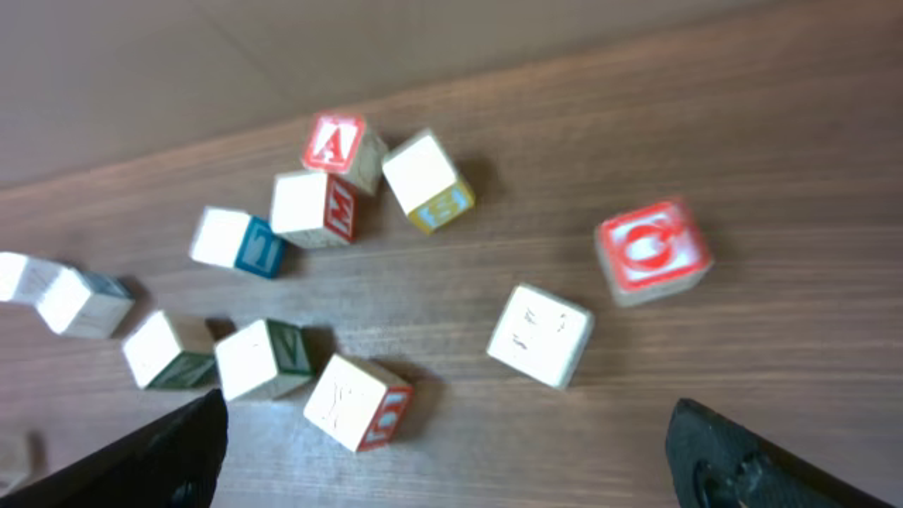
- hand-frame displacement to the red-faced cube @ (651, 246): 7.6 centimetres right, 0.2 centimetres up, 8.6 centimetres forward.
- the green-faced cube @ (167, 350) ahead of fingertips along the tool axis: 11.5 centimetres.
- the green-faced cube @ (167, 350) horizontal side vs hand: Left.
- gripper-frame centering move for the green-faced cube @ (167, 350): 14.2 centimetres left, 6.9 centimetres down.
